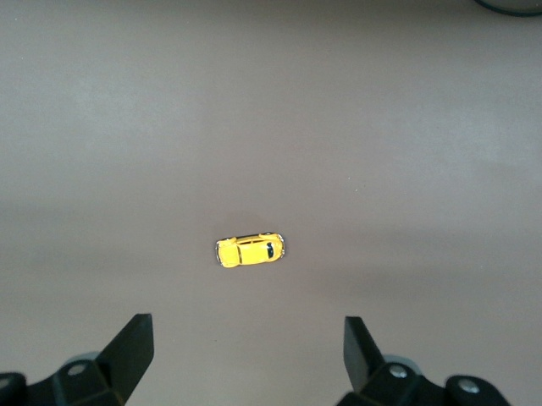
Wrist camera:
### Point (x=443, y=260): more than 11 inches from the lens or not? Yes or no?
Yes

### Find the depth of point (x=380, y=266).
Around 22.0 inches.

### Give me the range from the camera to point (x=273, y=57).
Close to 20.1 inches.

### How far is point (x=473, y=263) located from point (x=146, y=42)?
It comes to 25.6 inches.

